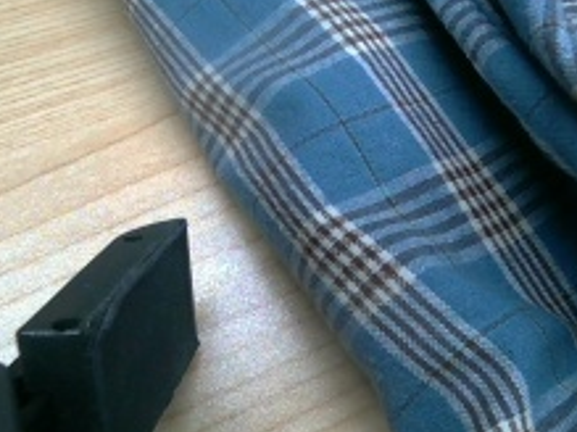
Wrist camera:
<question>Looking at this photo, what's the depth of the point at (507, 206)?</question>
<answer>9.2 cm</answer>
<question>Along the viewing direction, how far away is the point at (475, 296)?</question>
<answer>8.2 cm</answer>
<question>Has the point at (333, 106) got more than 4 cm of space between it and the camera? (Y/N)</question>
<answer>Y</answer>
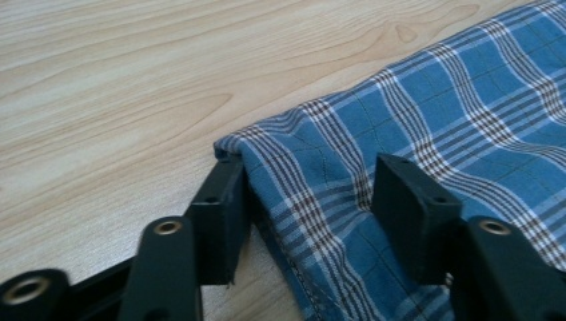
<question>Looking at this photo, what's the depth of the point at (366, 91)?</question>
<answer>12.6 cm</answer>
<question>Along the viewing direction, how far away is the point at (103, 178)?</question>
<answer>11.4 cm</answer>
<question>Has the point at (294, 207) got more than 20 cm of space between it and the camera? (Y/N)</question>
<answer>N</answer>
